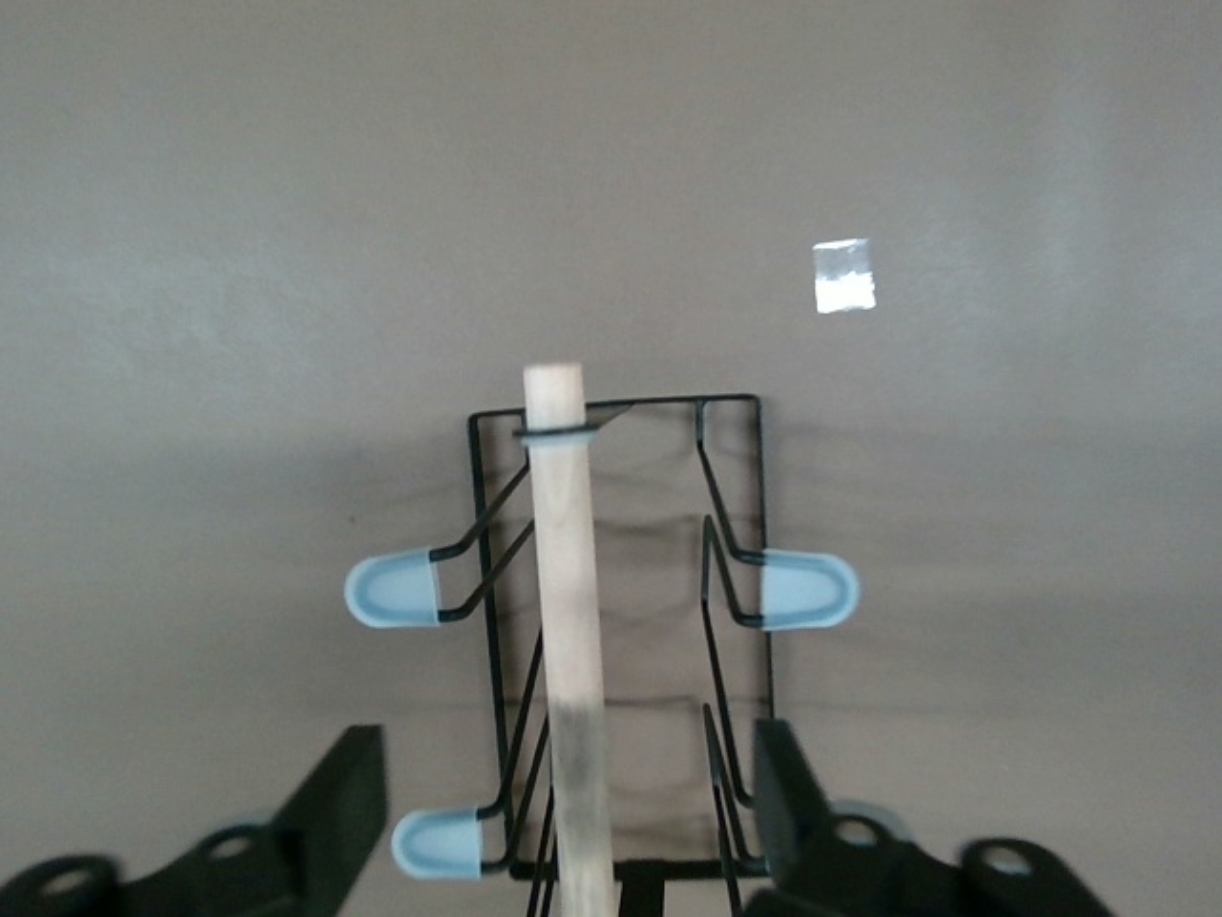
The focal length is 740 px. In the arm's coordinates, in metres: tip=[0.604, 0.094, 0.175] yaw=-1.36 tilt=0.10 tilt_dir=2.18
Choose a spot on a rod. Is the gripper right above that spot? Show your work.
Rod: pixel (568, 631)
Going straight down, the gripper lands at: (576, 726)
Error right in the picture ~ -0.002 m
Error up in the picture ~ 0.024 m
Picture right, in the arm's axes = (cos(yaw), sin(yaw)) = (cos(-1.36), sin(-1.36)) = (0.209, -0.978)
Picture up, in the arm's axes = (-sin(yaw), cos(yaw)) = (0.978, 0.209)
Move = error right * picture right + error up * picture up = -0.002 * (0.209, -0.978) + 0.024 * (0.978, 0.209) = (0.023, 0.007) m
Target = tip + move = (0.604, 0.094) + (0.023, 0.007) = (0.627, 0.101) m
Length of the move = sqrt(0.023**2 + 0.007**2) = 0.024 m
Lined up (within 0.02 m)? 0.024 >= 0.02, so no
